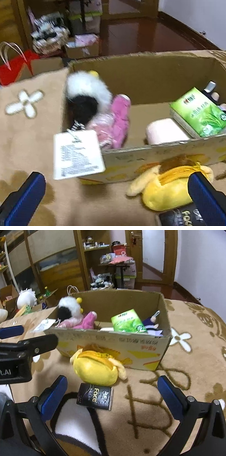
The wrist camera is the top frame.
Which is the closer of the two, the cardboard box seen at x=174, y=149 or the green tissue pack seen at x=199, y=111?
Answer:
The cardboard box.
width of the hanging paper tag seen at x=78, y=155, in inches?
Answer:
1.6 inches.
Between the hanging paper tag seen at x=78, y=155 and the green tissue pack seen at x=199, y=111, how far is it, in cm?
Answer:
15.8 centimetres.
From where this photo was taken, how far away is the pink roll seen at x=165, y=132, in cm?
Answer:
22.3 centimetres.
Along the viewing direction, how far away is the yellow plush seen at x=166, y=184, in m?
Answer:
0.169 metres.
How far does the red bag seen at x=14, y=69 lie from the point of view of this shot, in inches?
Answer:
26.5 inches.
